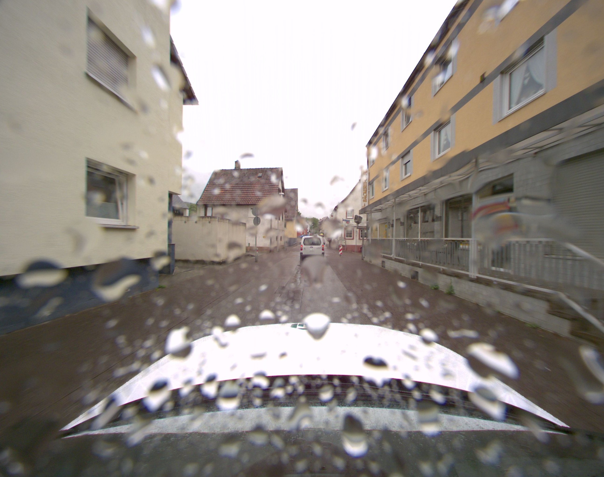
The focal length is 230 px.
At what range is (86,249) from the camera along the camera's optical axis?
428 centimetres

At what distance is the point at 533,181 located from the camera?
205 inches

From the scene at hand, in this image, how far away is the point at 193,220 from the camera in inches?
478

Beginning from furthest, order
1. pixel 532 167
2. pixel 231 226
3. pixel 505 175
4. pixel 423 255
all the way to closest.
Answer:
1. pixel 231 226
2. pixel 423 255
3. pixel 505 175
4. pixel 532 167

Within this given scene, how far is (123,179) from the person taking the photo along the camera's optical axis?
18.1 feet

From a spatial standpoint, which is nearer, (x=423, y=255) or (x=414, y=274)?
(x=423, y=255)

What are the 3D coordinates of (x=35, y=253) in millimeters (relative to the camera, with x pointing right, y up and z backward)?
(-4176, -256, -3482)

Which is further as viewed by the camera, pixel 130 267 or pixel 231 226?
pixel 231 226

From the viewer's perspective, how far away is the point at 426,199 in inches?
393

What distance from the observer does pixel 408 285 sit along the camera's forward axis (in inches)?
283

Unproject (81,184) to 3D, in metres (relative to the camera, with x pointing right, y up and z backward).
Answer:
(-4.13, 0.95, -4.15)

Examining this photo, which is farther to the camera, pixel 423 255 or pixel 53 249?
pixel 423 255

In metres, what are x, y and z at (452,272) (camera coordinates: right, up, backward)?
(3.90, -0.94, -6.04)

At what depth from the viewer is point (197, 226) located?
12436mm

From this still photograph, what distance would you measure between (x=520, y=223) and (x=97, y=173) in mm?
9867

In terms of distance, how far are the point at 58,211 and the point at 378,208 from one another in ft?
43.8

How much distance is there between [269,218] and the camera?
24.1 metres

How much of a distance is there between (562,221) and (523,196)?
3.31ft

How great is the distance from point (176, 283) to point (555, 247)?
384 inches

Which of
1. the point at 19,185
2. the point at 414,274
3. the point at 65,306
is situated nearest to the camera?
the point at 19,185

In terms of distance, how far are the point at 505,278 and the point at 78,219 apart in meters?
8.87

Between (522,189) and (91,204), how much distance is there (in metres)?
9.59

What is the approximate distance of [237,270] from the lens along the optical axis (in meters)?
10.6
